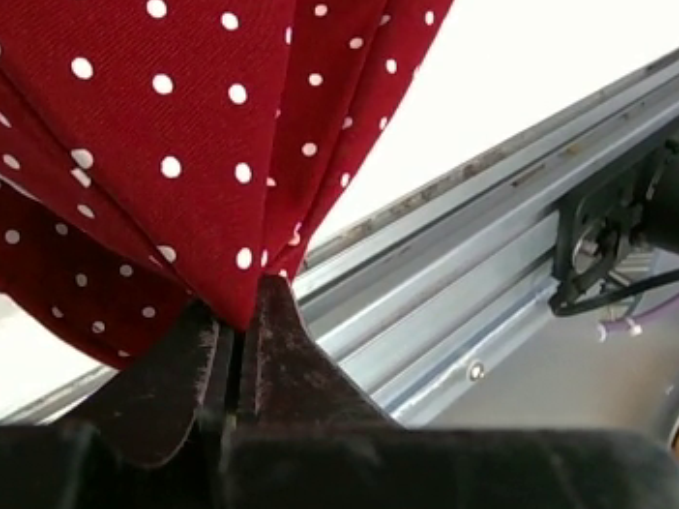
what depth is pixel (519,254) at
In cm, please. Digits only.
39.3
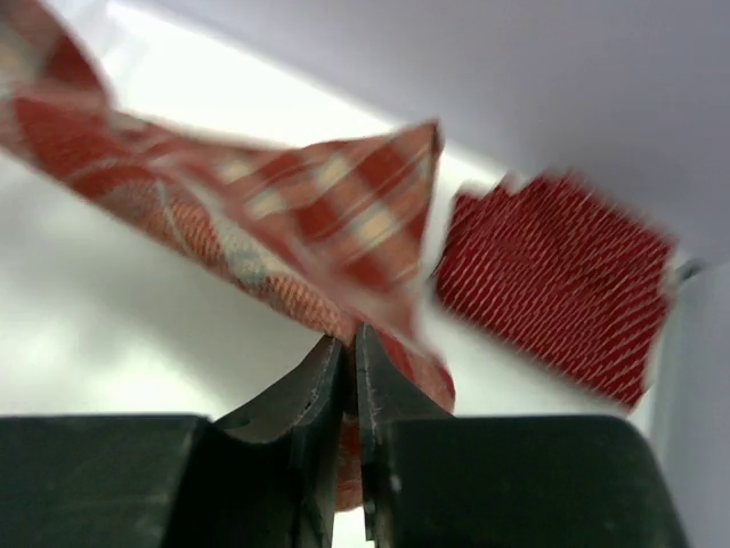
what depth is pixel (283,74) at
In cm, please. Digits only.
59.9
